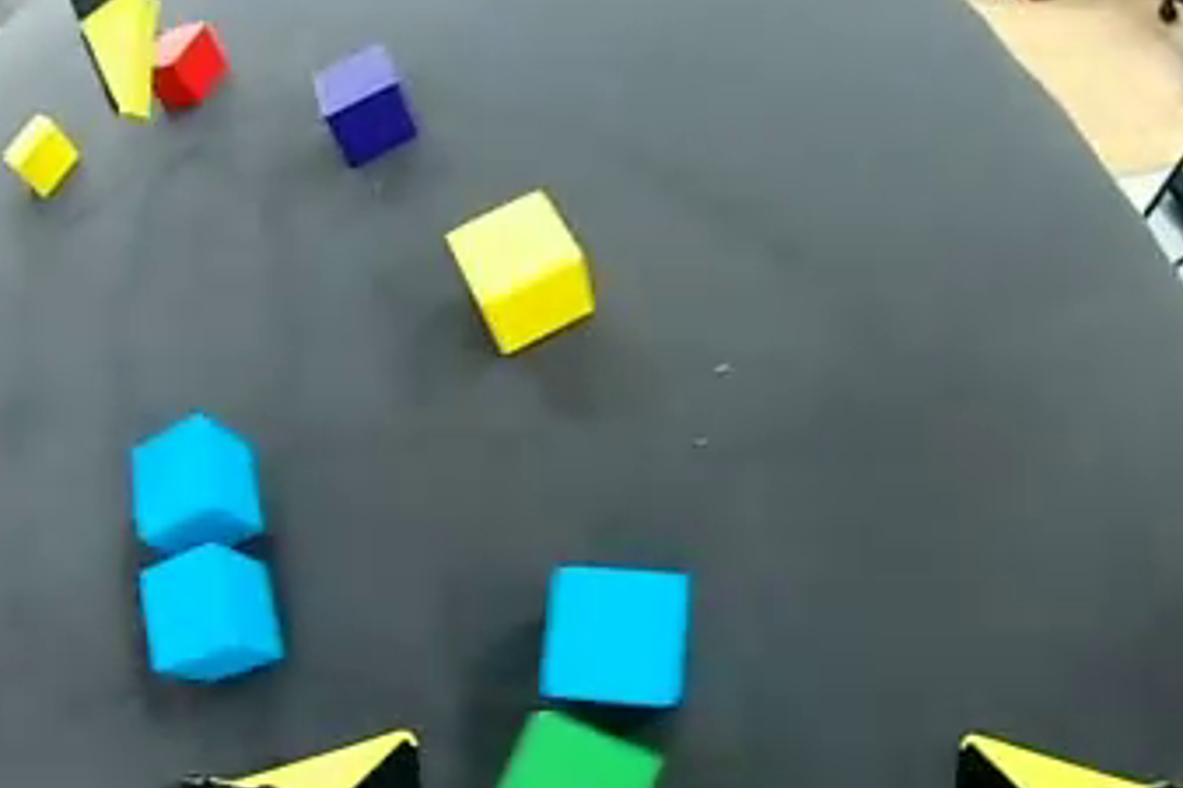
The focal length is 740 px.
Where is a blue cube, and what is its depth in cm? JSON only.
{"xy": [617, 635], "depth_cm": 16.4}
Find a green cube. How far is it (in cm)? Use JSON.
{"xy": [575, 786], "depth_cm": 15.3}
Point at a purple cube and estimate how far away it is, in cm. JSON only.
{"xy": [358, 92], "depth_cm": 22.1}
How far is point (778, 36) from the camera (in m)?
0.266
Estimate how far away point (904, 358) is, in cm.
21.7
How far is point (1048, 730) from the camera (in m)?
0.182
